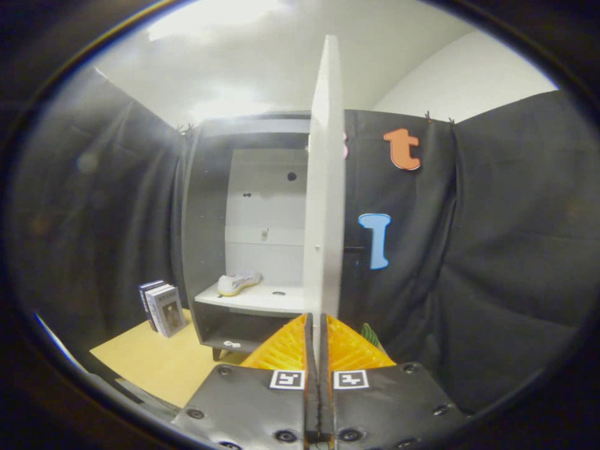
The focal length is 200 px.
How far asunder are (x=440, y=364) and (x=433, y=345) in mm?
151

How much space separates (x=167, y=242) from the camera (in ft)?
3.389

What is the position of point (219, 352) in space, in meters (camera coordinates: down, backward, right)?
(0.540, -0.582, -0.319)

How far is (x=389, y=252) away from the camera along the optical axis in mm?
913

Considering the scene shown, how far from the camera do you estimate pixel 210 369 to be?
495mm

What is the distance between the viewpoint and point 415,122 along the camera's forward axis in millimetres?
854

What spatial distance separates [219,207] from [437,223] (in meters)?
0.976

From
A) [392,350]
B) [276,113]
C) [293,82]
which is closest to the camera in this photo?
[276,113]

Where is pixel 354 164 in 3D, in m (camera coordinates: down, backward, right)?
(-0.340, -0.924, 0.254)

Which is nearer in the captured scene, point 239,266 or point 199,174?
point 199,174

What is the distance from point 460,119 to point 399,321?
136.0 cm

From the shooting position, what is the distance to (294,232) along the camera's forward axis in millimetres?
796

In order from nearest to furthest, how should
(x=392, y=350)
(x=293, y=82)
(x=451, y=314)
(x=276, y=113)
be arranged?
(x=276, y=113) → (x=451, y=314) → (x=392, y=350) → (x=293, y=82)

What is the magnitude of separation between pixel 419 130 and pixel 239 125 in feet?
2.996

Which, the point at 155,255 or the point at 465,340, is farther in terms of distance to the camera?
the point at 155,255

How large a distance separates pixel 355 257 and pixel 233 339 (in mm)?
672

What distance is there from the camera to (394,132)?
878 mm

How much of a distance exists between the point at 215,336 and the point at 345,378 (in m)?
0.707

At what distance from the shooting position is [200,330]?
52.8cm

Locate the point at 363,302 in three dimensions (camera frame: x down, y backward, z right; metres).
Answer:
(0.454, -0.937, 0.317)

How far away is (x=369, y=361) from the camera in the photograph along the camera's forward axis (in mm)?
74

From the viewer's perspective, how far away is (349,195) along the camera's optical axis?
0.930 metres

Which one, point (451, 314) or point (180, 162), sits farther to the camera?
point (180, 162)
